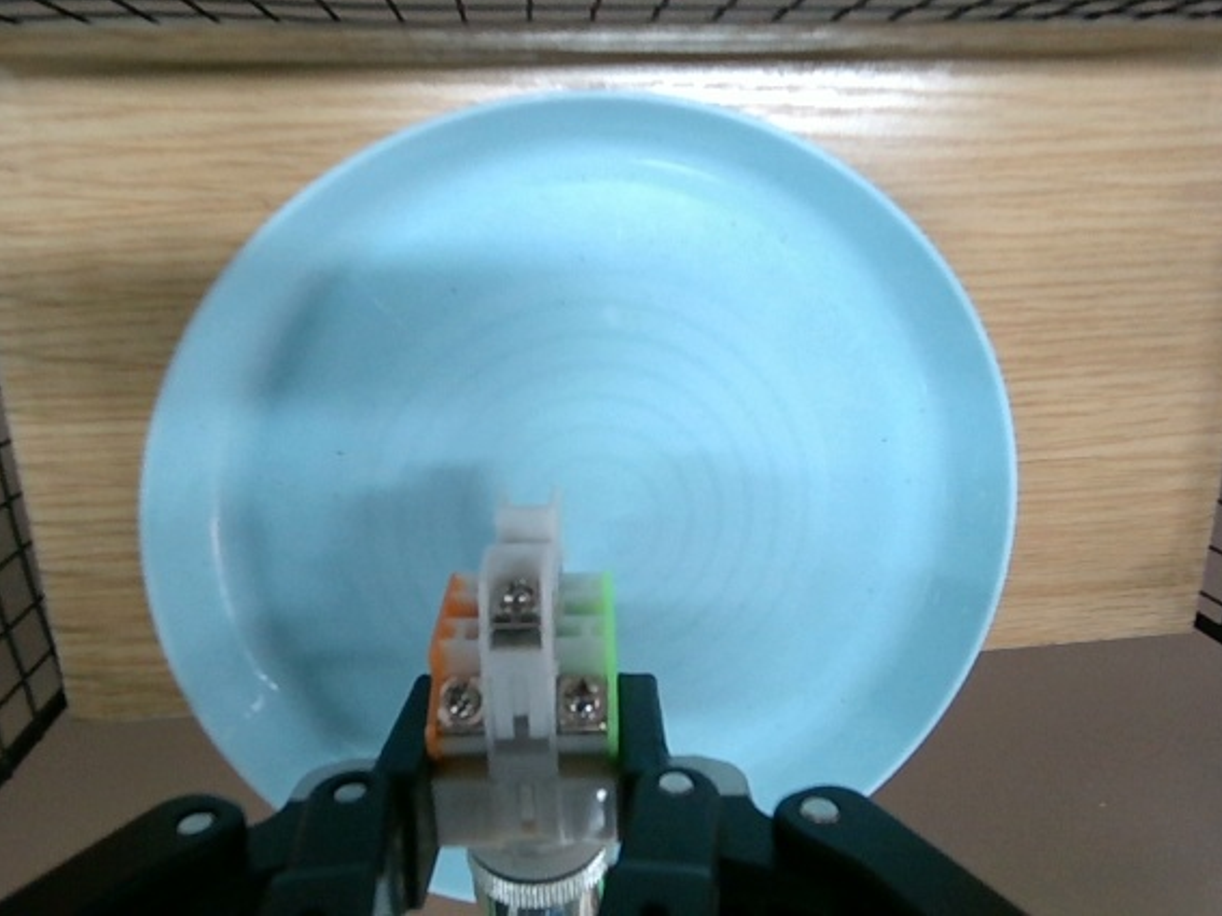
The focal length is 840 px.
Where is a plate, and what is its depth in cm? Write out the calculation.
Location: (604, 380)
Edges: (148, 443), (1014, 454)
Size in the image = √((1014 - 148)² + (454 - 443)²) = 866 px
Actual size ≈ 18.0 cm
Depth = focal length · actual size / size in the image = 840 · 18.0 / 866 = 17.5 cm
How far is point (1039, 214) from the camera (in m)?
0.188
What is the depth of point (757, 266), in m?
0.179
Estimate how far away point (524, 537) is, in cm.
14.7
